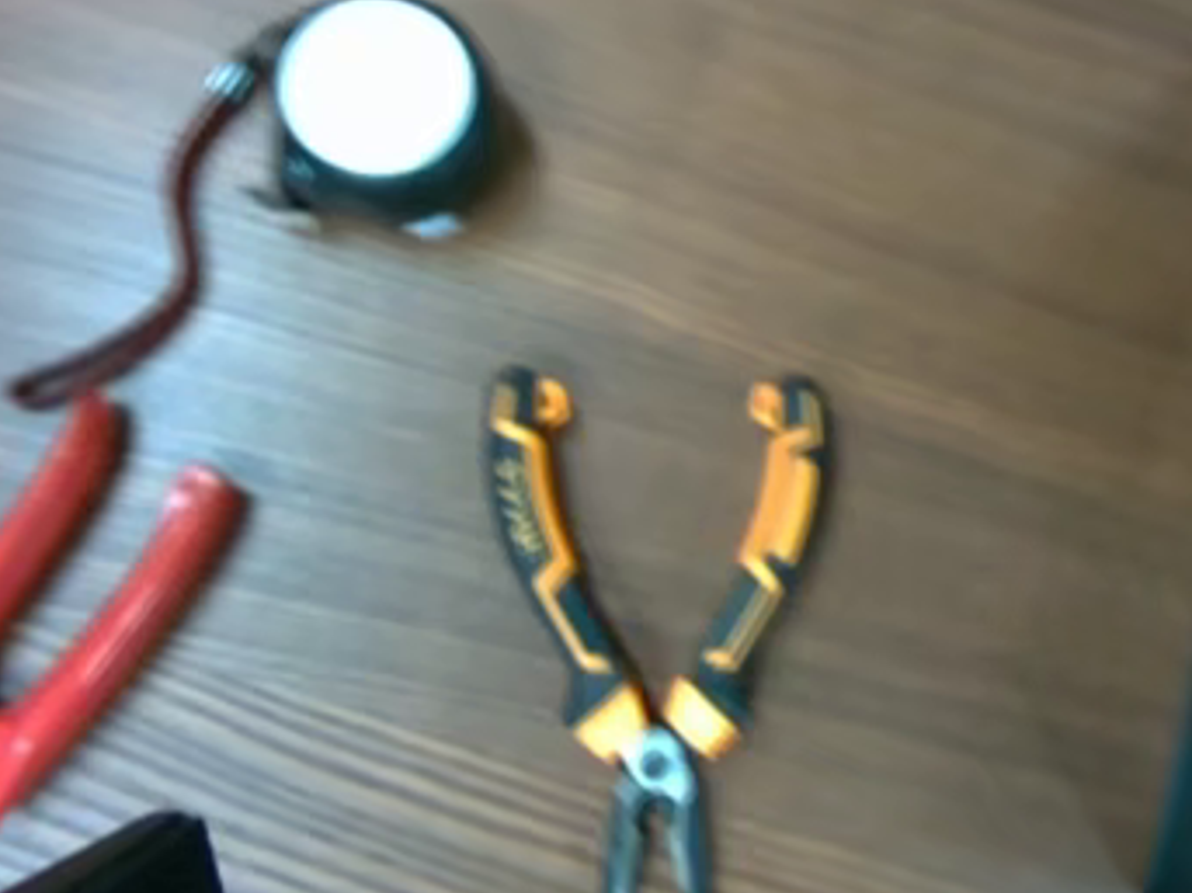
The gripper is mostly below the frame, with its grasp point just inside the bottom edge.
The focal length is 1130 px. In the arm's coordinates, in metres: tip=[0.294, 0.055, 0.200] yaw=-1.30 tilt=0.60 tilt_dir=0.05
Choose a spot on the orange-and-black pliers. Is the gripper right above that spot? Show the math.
Orange-and-black pliers: pixel (655, 769)
Spot straight below the gripper: (635, 694)
Gap right in the picture ~ 0.005 m
Gap up in the picture ~ -0.019 m
Picture right, in the arm's axes = (cos(yaw), sin(yaw)) = (cos(-1.30), sin(-1.30)) = (0.267, -0.964)
Picture up, in the arm's axes = (-sin(yaw), cos(yaw)) = (0.964, 0.267)
Move = gap right * picture right + gap up * picture up = 0.005 * (0.267, -0.964) + (-0.019) * (0.964, 0.267) = (-0.017, -0.010) m
Goal = tip + move = (0.294, 0.055) + (-0.017, -0.010) = (0.277, 0.045) m
Distance to move = sqrt((-0.017)**2 + (-0.010)**2) = 0.01972 m
Lined up (within 0.02 m)? 0.01972 < 0.02, so yes
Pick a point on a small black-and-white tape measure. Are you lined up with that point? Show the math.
Small black-and-white tape measure: pixel (384, 109)
Spot straight below the gripper: (635, 694)
Gap right in the picture ~ -0.066 m
Gap up in the picture ~ 0.143 m
Picture right, in the arm's axes = (cos(yaw), sin(yaw)) = (cos(-1.30), sin(-1.30)) = (0.267, -0.964)
Picture up, in the arm's axes = (-sin(yaw), cos(yaw)) = (0.964, 0.267)
Move = gap right * picture right + gap up * picture up = -0.066 * (0.267, -0.964) + 0.143 * (0.964, 0.267) = (0.120, 0.102) m
Goal = tip + move = (0.294, 0.055) + (0.120, 0.102) = (0.414, 0.157) m
Distance to move = sqrt(0.120**2 + 0.102**2) = 0.157 m
Lined up (within 0.02 m)? 0.157 >= 0.02, so no
